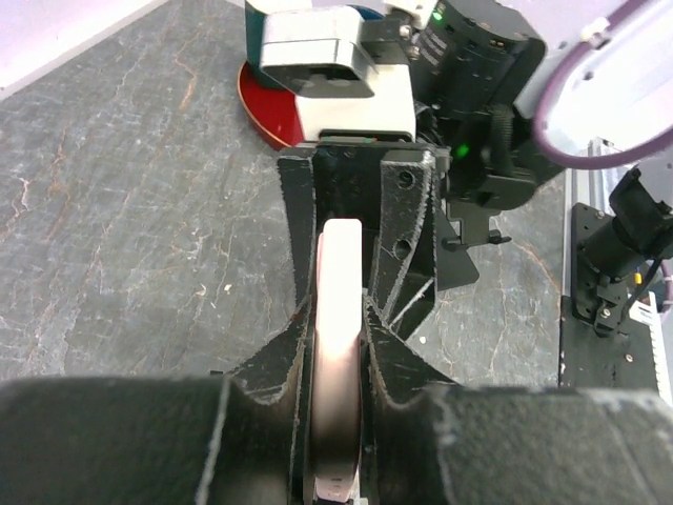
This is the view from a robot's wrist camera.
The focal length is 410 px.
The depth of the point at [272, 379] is 7.7 cm.
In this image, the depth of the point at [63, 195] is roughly 42.5 cm.
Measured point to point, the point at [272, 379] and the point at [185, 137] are 49.8 cm apart.
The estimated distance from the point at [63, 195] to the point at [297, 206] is 34.4 cm.
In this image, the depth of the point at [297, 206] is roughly 21.1 cm.
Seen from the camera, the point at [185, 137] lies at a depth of 50.9 cm.
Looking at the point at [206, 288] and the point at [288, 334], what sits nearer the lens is the point at [288, 334].
